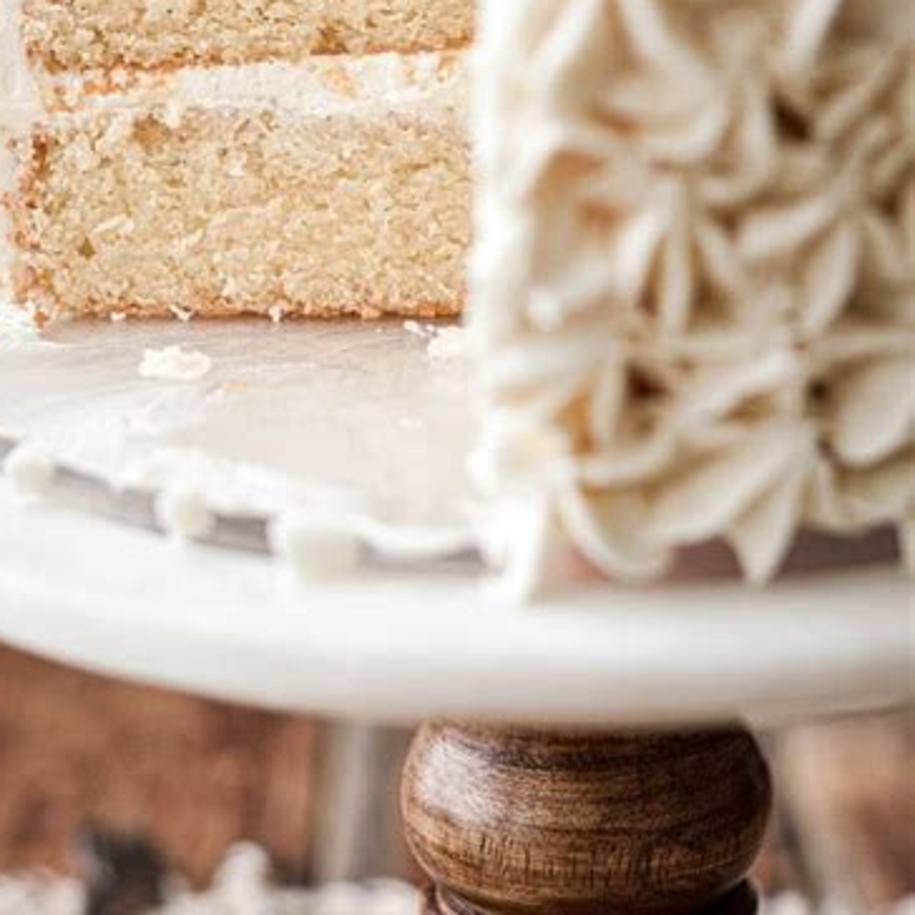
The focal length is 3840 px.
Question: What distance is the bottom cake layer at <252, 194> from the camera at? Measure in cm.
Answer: Maybe 54.1 centimetres.

